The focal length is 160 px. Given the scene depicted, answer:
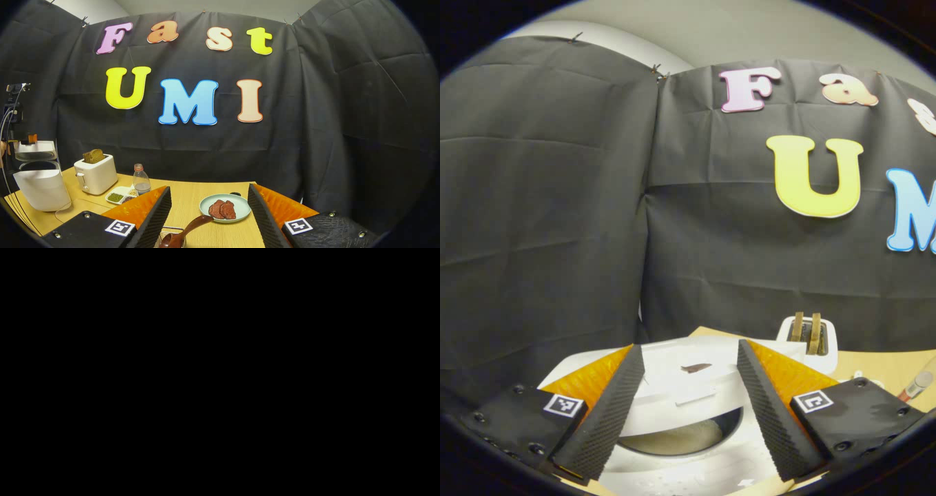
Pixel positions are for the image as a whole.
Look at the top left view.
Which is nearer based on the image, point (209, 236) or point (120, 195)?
point (209, 236)

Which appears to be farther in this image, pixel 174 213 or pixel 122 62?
pixel 122 62

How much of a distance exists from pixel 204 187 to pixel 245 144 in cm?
37.0

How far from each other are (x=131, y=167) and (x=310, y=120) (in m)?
1.129

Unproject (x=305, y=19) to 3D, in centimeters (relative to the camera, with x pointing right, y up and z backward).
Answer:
(68.3, 89.7, -81.3)

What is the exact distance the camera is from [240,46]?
0.951 meters

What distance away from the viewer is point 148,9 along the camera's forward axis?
165.2cm

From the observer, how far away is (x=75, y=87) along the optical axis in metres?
0.754

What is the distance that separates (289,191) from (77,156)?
4.815ft

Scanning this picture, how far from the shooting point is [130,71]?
2.805 ft

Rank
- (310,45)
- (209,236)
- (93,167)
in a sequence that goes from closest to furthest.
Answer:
1. (209,236)
2. (93,167)
3. (310,45)

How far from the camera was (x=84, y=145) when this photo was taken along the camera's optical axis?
79.7 cm

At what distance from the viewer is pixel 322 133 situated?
0.702m

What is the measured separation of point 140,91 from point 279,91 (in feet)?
2.879

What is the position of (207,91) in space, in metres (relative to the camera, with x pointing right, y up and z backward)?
(-0.068, 0.217, -0.916)

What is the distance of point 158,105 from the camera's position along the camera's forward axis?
88.7 cm

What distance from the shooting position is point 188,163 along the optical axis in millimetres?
899
